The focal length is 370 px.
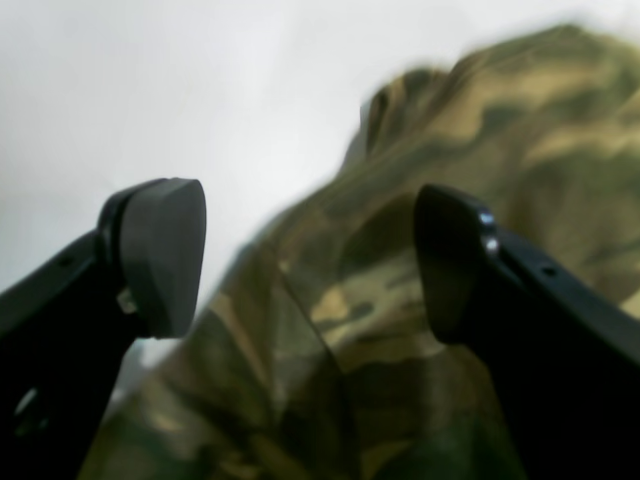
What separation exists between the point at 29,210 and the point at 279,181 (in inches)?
3.90

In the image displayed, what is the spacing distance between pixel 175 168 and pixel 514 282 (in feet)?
0.44

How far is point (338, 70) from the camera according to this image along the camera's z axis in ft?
0.59

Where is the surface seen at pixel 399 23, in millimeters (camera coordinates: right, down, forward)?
(41, -113, 192)

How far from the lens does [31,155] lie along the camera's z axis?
0.14 m

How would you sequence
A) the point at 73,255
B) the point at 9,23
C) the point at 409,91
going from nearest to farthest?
the point at 73,255
the point at 9,23
the point at 409,91

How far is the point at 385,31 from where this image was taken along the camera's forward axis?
0.19 meters

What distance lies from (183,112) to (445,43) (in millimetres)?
146

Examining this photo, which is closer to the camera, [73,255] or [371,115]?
[73,255]

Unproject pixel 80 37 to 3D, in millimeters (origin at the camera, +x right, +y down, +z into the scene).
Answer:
(-96, -81, 142)

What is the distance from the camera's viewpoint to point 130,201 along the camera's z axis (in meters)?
0.07

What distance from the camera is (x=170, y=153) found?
0.497 feet

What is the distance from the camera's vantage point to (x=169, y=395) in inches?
5.57

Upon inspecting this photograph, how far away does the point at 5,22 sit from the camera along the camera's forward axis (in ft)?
0.44

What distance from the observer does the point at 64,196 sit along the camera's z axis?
138 millimetres

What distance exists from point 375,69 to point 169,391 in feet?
0.58

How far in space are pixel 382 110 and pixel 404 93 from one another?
1.5 cm

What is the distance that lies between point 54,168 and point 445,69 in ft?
0.63

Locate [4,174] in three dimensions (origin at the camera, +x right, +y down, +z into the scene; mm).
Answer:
(-118, -25, 131)

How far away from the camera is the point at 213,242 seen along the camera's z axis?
0.16 metres

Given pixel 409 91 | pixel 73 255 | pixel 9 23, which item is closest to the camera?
pixel 73 255
